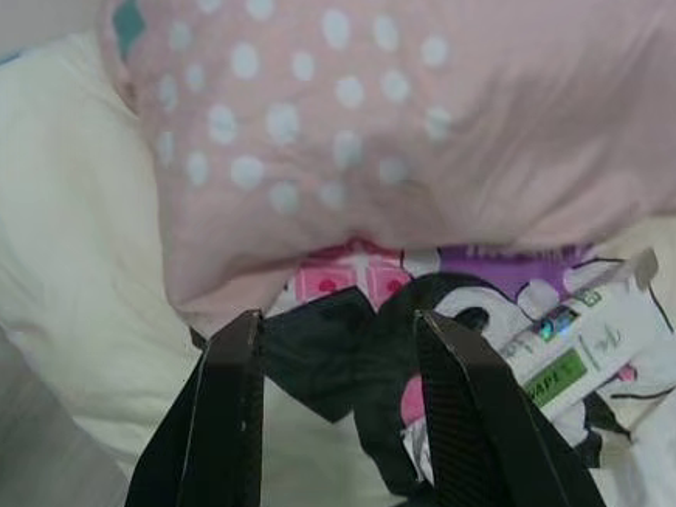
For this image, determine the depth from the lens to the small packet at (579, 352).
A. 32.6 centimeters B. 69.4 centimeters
A.
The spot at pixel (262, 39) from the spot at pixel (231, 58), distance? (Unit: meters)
0.015 meters
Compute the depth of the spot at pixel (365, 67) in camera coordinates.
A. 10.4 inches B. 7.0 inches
A.
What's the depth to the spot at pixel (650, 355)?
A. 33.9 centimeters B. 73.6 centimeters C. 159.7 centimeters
A.
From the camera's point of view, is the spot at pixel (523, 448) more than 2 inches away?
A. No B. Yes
B.
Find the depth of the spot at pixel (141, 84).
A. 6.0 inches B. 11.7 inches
B.
